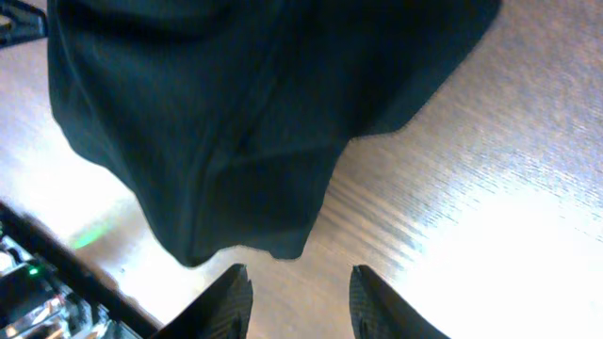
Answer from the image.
Aligning the fingers with the black fabric at (277, 84), as seen in the wrist camera, takes a vertical move of 4.5 cm up.
Measured against the claw, the black fabric at (277, 84) lies left.
For the fingertips to be even with the black fabric at (277, 84), the arm must advance 9.2 cm.
